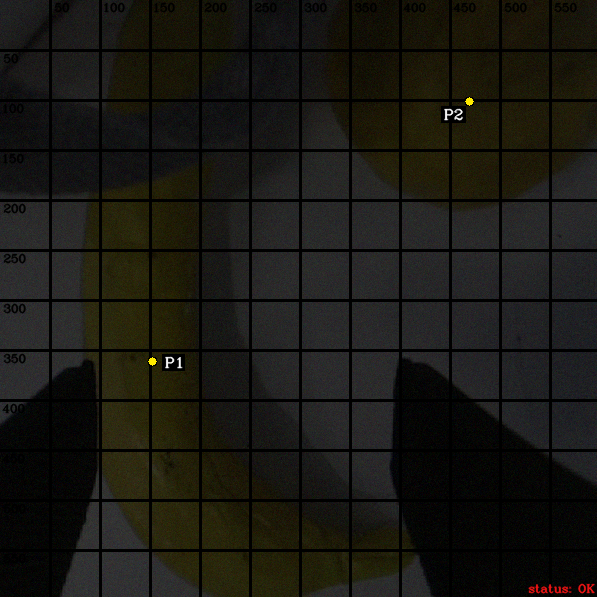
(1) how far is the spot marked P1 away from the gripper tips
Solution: The Euclidean distance from the gripper fingertips to the spot marked P1 is 0.067 m.
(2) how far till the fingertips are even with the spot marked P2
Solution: The approach-axis offset between the TCP and the spot marked P2 is 0.048 m.
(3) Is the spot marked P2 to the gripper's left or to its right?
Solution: Compared with the jaws, the spot marked P2 is off to the right.
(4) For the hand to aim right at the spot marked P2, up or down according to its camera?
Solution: In the wrist camera image, pointing straight at the spot marked P2 requires the gripper to move up.
